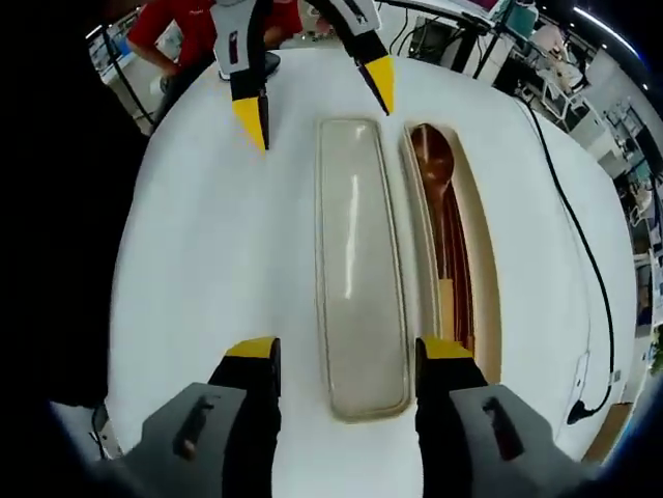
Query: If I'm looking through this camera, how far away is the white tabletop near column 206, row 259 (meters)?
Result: The camera is 0.14 meters from the white tabletop near column 206, row 259.
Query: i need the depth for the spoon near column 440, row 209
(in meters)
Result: Roughly 0.15 meters.
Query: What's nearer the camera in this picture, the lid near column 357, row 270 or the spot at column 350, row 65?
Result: The lid near column 357, row 270 is closest.
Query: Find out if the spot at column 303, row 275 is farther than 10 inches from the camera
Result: No.
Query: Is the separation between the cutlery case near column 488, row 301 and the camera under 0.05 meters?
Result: No.
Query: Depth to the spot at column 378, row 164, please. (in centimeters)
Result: It's about 17 centimeters away.
